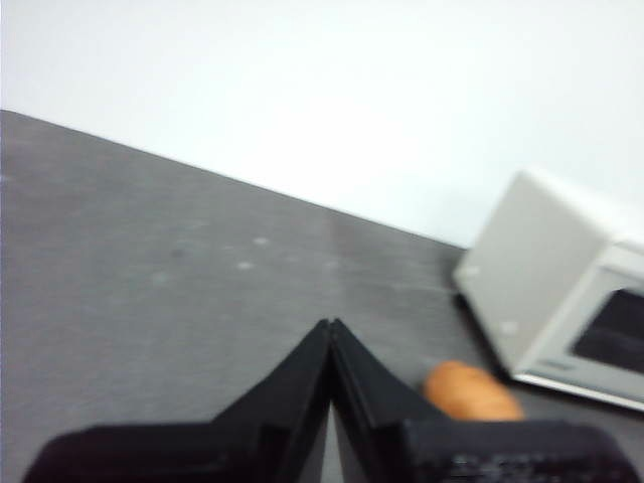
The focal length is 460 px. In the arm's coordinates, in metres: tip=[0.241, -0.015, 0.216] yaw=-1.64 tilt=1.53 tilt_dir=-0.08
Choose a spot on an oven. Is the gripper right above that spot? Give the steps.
Oven: pixel (558, 283)
Spot straight below the gripper: below the image
Offset right in the image ≈ 0.265 m
Offset up in the image ≈ 0.307 m
Image right, in the arm's axes = (cos(yaw), sin(yaw)) = (cos(-1.64), sin(-1.64)) = (-0.069, -0.998)
Image up, in the arm's axes = (-sin(yaw), cos(yaw)) = (0.998, -0.069)
Move = offset right × image right + offset up × image up = 0.265 × (-0.069, -0.998) + 0.307 × (0.998, -0.069) = (0.288, -0.286) m
Target = tip + move = (0.241, -0.015) + (0.288, -0.286) = (0.529, -0.301) m
Length of the move = √(0.288² + (-0.286)²) = 0.406 m
Lined up (within 0.02 m)? 0.406 ≥ 0.02, so no
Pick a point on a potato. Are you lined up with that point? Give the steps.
Potato: pixel (472, 393)
Spot straight below the gripper: below the image
Offset right in the image ≈ 0.188 m
Offset up in the image ≈ 0.213 m
Image right, in the arm's axes = (cos(yaw), sin(yaw)) = (cos(-1.64), sin(-1.64)) = (-0.069, -0.998)
Image up, in the arm's axes = (-sin(yaw), cos(yaw)) = (0.998, -0.069)
Move = offset right × image right + offset up × image up = 0.188 × (-0.069, -0.998) + 0.213 × (0.998, -0.069) = (0.200, -0.202) m
Target = tip + move = (0.241, -0.015) + (0.200, -0.202) = (0.441, -0.217) m
Length of the move = √(0.200² + (-0.202)²) = 0.284 m
Lined up (within 0.02 m)? 0.284 ≥ 0.02, so no
